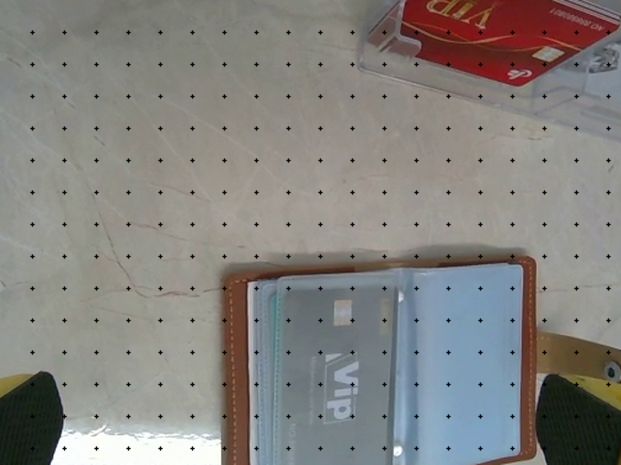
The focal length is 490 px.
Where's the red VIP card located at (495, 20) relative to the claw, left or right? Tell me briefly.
My answer: right.
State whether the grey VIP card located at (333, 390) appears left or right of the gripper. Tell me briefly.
Right, I think.
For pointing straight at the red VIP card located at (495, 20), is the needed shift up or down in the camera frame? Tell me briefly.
That's a move up.
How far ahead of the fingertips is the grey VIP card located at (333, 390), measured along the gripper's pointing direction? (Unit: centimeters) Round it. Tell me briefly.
I'd say 9 cm.
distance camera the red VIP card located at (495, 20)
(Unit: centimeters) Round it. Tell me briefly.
The camera is 19 cm from the red VIP card located at (495, 20).
